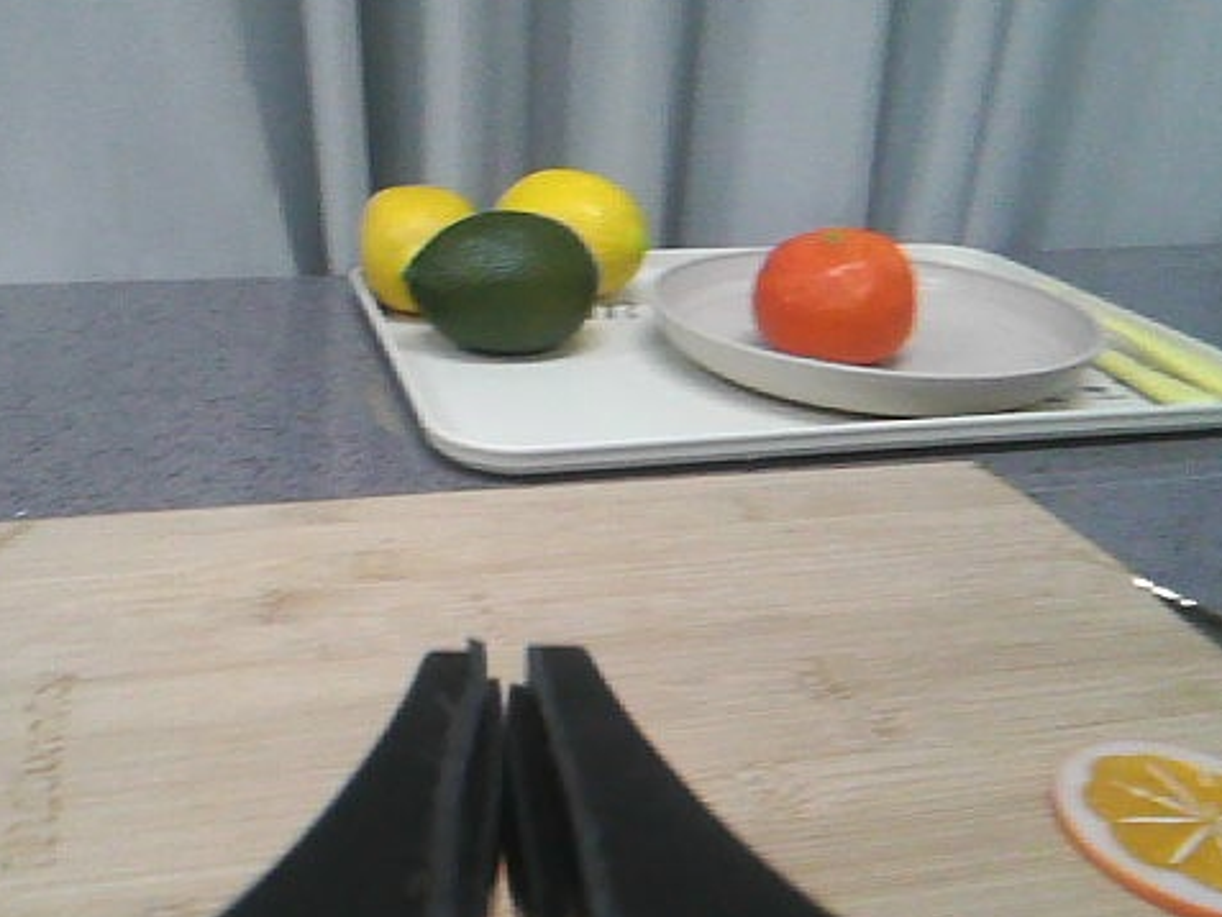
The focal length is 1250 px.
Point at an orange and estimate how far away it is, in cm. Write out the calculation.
Pixel: (836, 295)
Edges: (754, 295), (915, 295)
Apparent span = 915 - 754 = 161 px
True span ≈ 6.8 cm
Distance = focal length × true span / apparent span = 1250 × 6.8 / 161 = 52.8 cm
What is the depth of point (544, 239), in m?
0.550
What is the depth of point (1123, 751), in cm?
29.1
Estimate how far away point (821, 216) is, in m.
0.782
